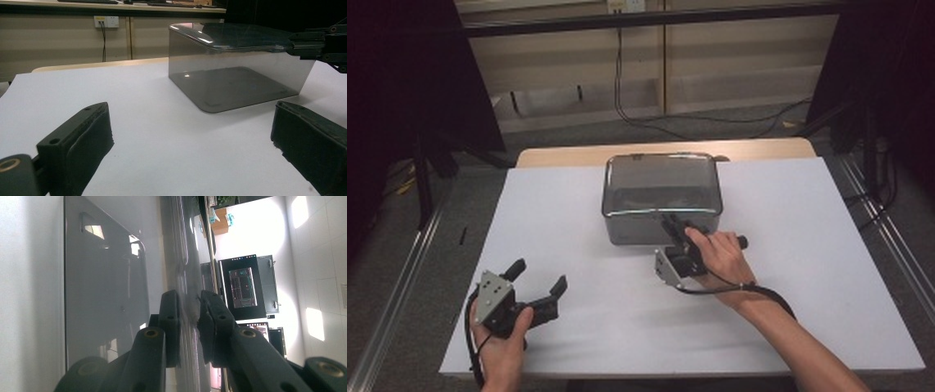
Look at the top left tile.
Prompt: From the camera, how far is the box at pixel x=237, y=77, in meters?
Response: 0.251 meters

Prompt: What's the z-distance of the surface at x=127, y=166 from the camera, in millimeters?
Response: 181 millimeters

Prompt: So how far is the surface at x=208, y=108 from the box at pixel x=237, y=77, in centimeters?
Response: 6.1 centimeters

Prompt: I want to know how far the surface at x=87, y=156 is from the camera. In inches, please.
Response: 2.7 inches

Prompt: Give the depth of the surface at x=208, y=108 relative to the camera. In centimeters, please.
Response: 26.5 centimeters

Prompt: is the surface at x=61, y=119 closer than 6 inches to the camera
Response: No

